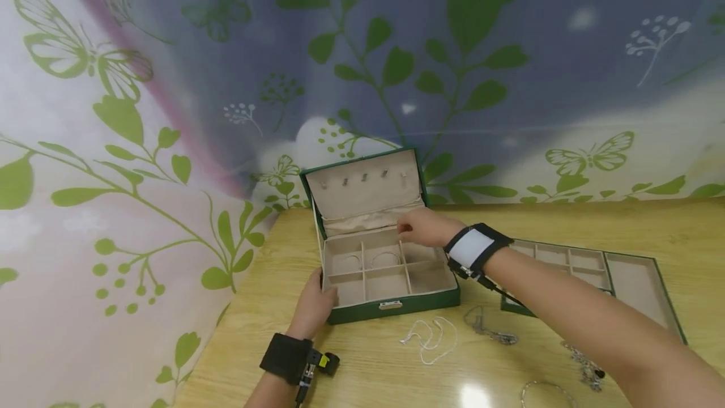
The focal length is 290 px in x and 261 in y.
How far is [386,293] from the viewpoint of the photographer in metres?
0.54

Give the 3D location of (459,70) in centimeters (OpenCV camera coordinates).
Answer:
(14.3, -21.9, 41.9)

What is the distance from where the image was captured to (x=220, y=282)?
0.54 m

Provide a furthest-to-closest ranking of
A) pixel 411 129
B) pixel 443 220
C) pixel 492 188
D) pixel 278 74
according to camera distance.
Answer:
1. pixel 492 188
2. pixel 411 129
3. pixel 278 74
4. pixel 443 220

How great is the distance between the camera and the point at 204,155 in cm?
57.1

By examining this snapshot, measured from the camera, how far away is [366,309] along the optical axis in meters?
0.50

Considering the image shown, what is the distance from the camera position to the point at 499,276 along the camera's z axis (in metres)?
0.34

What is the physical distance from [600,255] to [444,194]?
29.2 cm

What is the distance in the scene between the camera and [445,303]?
1.565ft

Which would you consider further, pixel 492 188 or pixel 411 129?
pixel 492 188

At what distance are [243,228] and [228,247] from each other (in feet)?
0.21

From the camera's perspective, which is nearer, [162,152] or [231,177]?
[162,152]

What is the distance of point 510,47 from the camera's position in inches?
15.43

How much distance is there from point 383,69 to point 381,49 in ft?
0.10

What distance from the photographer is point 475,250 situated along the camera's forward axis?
35.5cm

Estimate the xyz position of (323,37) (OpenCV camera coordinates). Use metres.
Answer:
(-0.057, -0.275, 0.424)

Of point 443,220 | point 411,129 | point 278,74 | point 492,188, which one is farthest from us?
point 492,188

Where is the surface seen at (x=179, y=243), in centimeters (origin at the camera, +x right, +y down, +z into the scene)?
(-29.5, 7.0, 45.8)

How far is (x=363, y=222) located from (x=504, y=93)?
1.152ft

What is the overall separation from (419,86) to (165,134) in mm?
438

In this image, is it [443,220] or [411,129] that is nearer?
[443,220]

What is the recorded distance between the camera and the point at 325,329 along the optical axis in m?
0.50

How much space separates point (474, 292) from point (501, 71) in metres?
0.39
